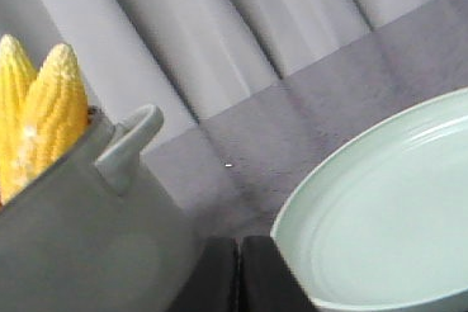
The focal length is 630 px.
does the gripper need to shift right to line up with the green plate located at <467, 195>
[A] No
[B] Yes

B

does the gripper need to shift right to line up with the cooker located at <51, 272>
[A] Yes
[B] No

B

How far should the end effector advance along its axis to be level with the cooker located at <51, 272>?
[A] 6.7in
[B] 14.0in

A

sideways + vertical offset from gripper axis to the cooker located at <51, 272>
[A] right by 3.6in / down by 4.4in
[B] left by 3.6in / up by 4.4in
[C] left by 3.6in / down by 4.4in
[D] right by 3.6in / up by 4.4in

C

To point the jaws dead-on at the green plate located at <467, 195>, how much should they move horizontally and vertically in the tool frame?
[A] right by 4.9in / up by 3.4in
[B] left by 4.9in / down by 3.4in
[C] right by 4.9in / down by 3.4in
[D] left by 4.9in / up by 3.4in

C

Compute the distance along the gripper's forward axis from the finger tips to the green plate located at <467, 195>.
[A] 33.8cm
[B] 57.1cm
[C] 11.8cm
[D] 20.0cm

D

